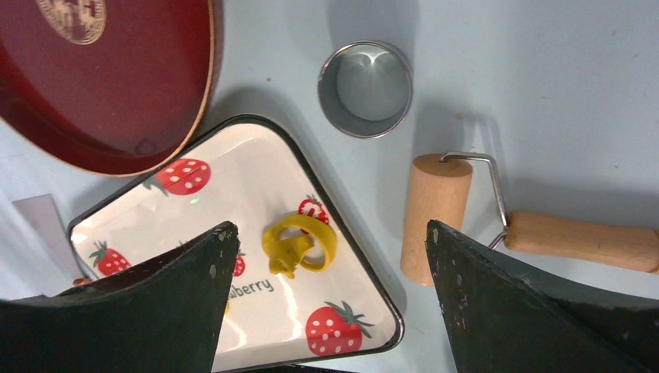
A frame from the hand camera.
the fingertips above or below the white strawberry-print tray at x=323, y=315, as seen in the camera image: above
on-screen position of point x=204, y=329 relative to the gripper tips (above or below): below
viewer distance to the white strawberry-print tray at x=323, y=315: 14 in
